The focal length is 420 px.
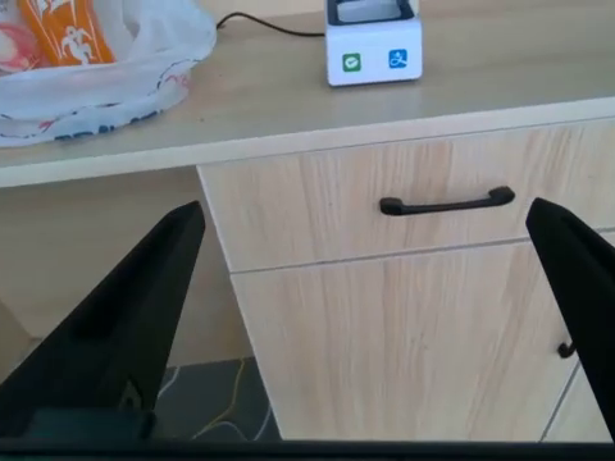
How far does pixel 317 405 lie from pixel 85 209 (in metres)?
0.650

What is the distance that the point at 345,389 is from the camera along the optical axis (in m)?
0.635

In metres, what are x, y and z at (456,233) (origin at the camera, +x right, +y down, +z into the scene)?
(0.165, 0.004, 0.450)

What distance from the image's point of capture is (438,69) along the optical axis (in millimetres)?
455

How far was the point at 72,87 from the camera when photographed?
391 millimetres

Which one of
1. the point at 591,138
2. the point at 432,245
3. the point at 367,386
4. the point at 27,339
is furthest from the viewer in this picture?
the point at 27,339

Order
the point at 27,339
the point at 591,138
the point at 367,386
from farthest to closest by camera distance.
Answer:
the point at 27,339
the point at 367,386
the point at 591,138

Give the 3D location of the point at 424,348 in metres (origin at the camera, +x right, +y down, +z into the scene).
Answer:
(0.171, 0.172, 0.597)

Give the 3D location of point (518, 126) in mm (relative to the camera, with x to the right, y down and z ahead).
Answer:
(193, -96, 369)

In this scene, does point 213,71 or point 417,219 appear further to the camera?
point 213,71

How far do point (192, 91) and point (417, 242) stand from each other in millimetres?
298

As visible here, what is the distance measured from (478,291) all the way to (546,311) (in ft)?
0.440

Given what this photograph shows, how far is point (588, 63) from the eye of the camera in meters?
0.427

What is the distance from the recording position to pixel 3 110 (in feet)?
1.240

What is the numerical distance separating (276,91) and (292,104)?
4.2 centimetres

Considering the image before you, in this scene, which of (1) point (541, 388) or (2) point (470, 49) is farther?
(1) point (541, 388)

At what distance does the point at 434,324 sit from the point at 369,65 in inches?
13.72

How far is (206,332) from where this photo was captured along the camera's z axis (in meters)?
1.179

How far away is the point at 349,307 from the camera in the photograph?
0.522m

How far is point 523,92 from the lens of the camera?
0.393 metres

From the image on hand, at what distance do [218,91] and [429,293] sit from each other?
0.346 m

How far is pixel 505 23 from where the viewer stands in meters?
0.553
